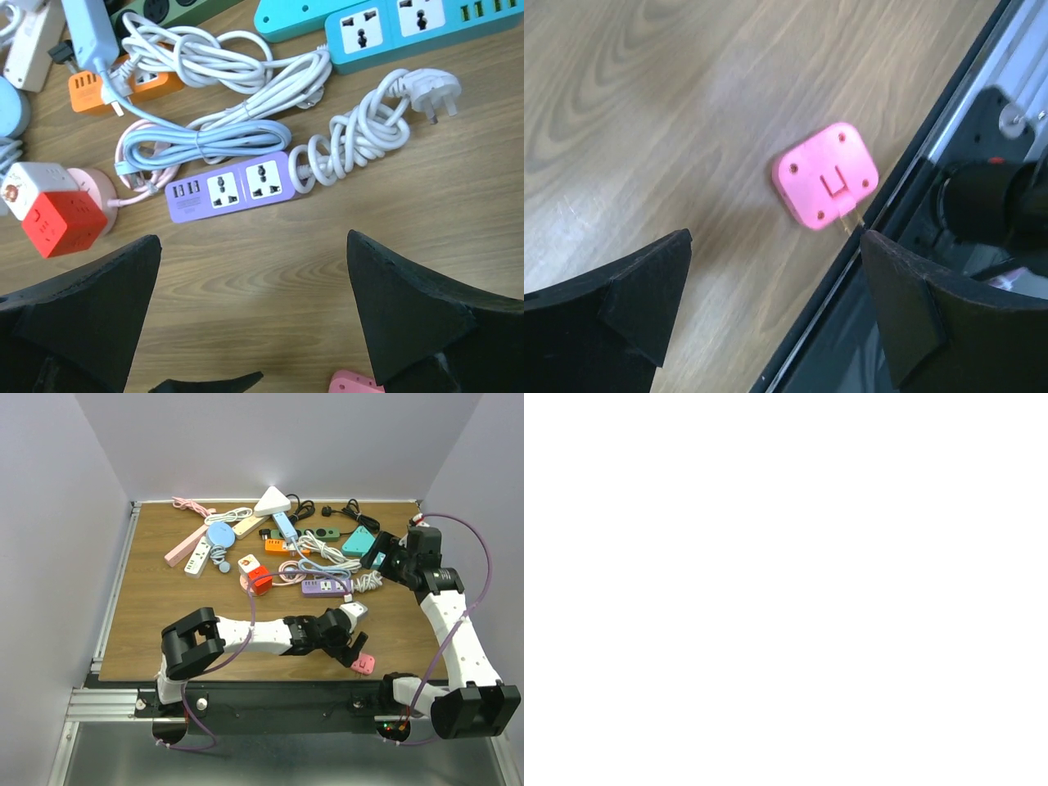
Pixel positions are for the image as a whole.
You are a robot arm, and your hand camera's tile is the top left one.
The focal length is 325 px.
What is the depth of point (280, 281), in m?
0.367
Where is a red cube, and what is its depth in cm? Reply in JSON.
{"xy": [61, 223], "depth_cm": 36.4}
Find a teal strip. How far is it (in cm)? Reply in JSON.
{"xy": [386, 24], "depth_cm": 28.3}
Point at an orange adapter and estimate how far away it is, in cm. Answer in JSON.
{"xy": [146, 89], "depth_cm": 38.2}
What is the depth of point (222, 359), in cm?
40.0
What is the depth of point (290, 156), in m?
0.306
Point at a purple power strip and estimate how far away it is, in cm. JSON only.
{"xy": [230, 185], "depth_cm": 34.2}
